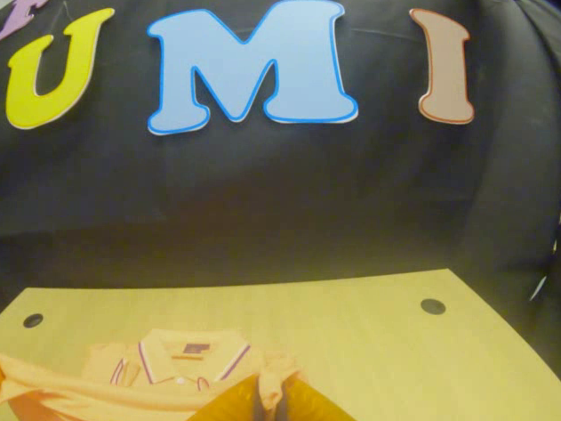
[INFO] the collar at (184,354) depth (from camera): 361 mm
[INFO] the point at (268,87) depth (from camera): 432 mm
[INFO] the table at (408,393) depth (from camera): 282 mm
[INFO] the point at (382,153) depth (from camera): 493 mm
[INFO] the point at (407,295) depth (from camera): 524 mm
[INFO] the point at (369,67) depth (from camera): 424 mm
